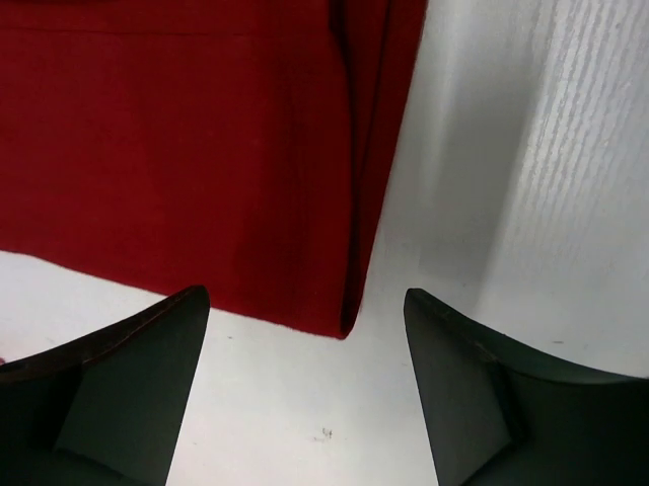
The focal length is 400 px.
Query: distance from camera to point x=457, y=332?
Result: 97 millimetres.
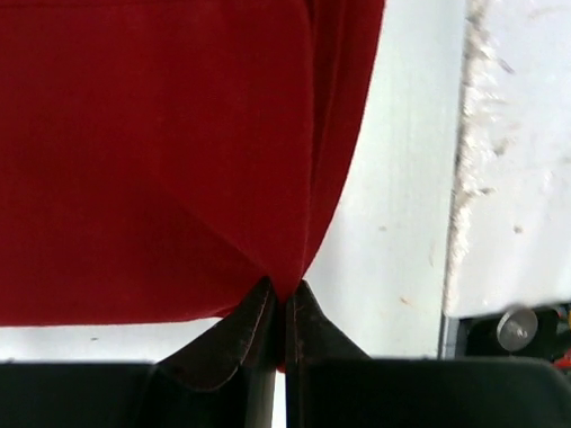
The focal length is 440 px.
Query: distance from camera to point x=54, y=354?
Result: 215 millimetres.
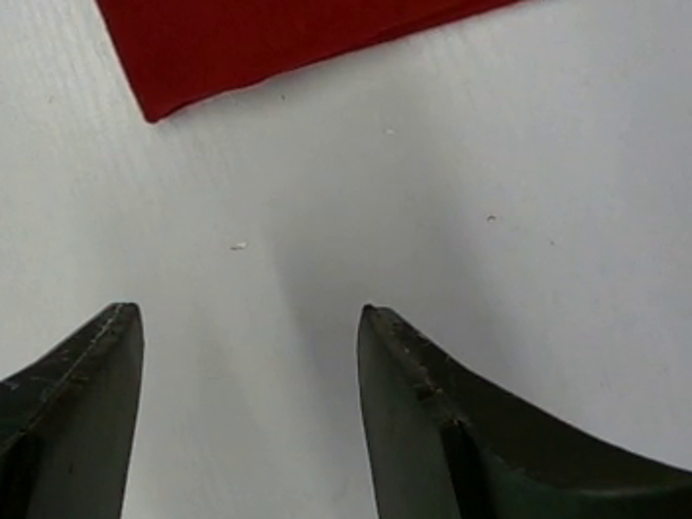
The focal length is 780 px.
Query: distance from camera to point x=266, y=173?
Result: 207 millimetres.
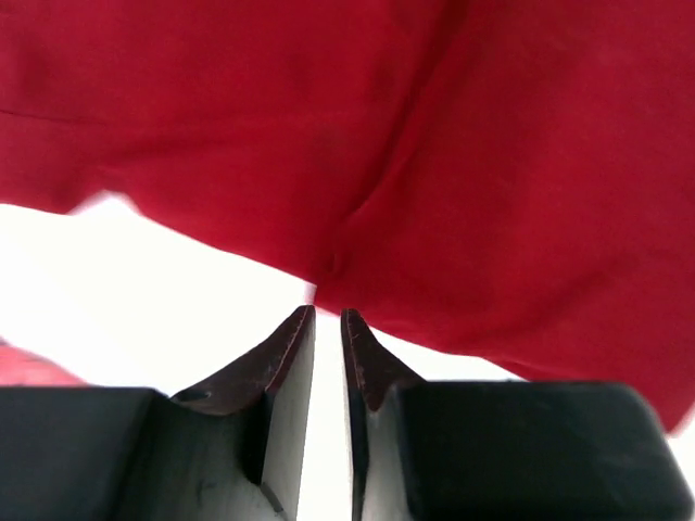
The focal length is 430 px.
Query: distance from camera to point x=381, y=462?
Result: 52 millimetres.
